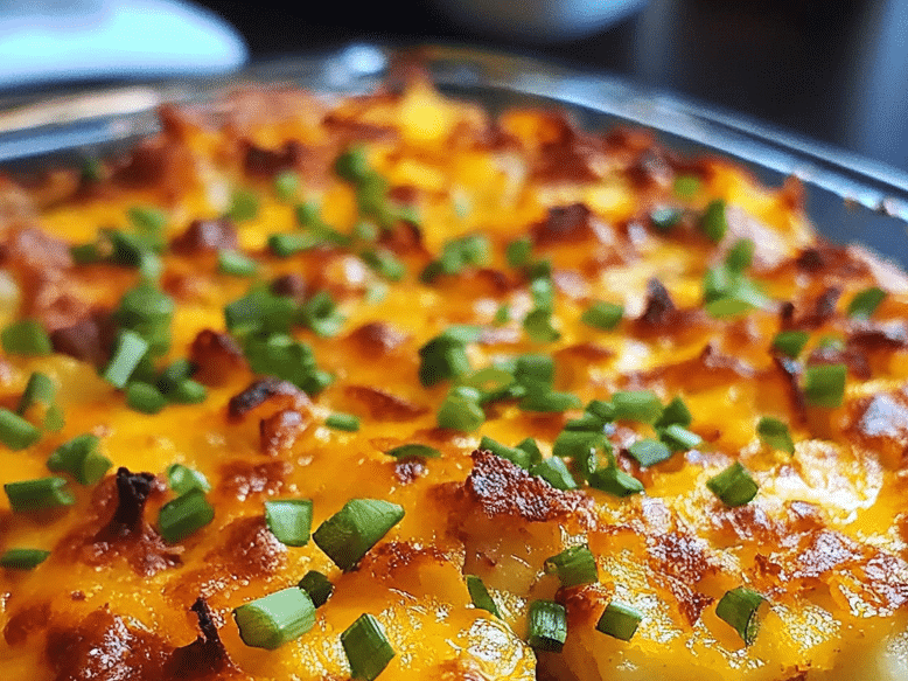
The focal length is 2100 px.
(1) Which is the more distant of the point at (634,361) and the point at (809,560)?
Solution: The point at (634,361)
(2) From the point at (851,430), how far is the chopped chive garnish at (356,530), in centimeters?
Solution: 6.7 cm
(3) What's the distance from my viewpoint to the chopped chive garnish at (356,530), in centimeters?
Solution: 23.6 cm
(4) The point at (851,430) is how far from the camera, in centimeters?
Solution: 26.2 cm
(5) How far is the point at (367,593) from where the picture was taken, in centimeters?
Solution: 23.3 cm
